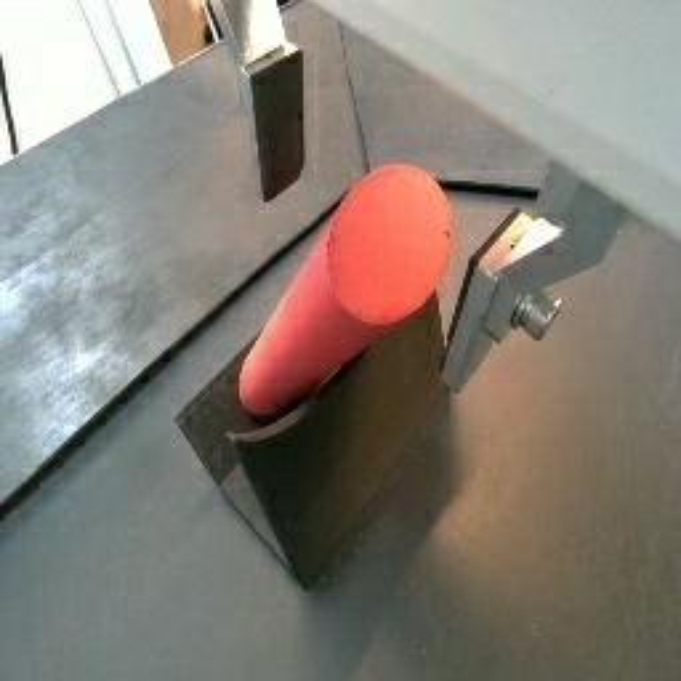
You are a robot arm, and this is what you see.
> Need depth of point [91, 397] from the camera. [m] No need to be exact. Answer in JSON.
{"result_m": 0.33}
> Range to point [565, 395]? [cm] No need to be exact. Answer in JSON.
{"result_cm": 21}
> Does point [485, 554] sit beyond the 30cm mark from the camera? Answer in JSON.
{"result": false}
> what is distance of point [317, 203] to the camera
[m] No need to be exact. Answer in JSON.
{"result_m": 0.45}
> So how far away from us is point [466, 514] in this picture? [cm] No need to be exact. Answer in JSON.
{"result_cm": 19}
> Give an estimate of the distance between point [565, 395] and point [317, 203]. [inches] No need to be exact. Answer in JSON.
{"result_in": 12}
